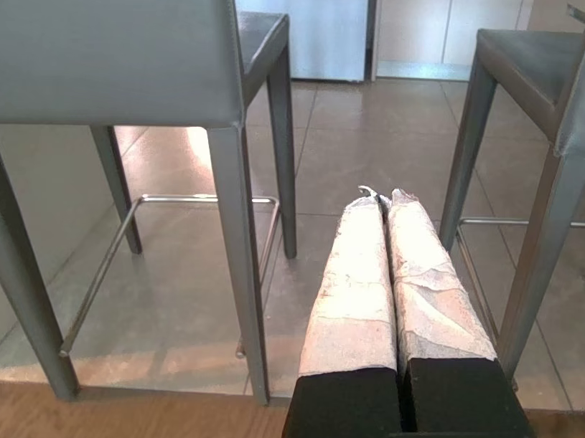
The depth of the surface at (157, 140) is 175.7 centimetres.
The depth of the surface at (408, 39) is 212.7 centimetres.
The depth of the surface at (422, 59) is 218.0 centimetres.
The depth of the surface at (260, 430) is 78.6 centimetres.
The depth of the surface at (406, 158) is 164.7 centimetres.
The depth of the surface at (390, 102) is 212.2 centimetres.
